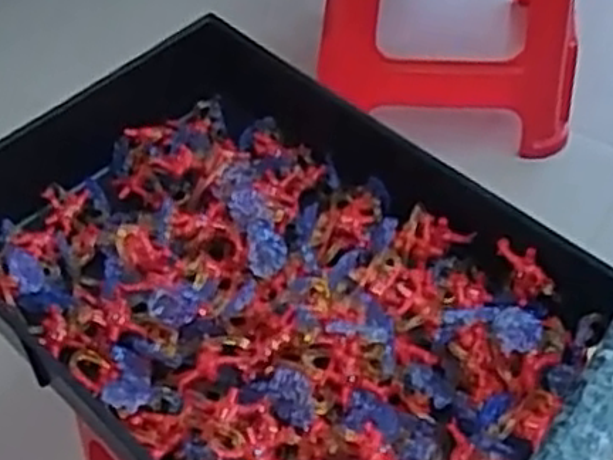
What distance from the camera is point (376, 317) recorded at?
0.616 m

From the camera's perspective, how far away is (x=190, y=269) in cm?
68.2

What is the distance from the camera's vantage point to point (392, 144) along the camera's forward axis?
742 mm

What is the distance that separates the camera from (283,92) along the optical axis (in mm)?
816

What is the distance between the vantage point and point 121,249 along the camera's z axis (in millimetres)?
696

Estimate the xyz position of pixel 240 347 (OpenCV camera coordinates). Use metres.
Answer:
(-0.046, 0.082, 0.644)

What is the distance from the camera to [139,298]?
0.674m

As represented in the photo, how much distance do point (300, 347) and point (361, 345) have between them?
44 mm

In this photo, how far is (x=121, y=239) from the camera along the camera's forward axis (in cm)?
69.7

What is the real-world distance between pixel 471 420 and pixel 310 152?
300 mm

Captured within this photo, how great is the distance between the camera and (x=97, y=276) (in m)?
0.733

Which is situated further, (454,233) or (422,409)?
(454,233)

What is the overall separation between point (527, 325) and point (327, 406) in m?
0.148

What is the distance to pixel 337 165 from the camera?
80.6 cm

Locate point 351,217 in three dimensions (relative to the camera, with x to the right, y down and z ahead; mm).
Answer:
(34, -8, 729)

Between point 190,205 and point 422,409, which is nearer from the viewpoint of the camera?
point 422,409

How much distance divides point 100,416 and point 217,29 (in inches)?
15.36

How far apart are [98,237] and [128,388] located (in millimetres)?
182

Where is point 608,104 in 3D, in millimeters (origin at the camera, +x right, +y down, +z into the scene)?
(530, -217, 1690)

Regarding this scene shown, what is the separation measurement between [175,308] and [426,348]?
17.6cm
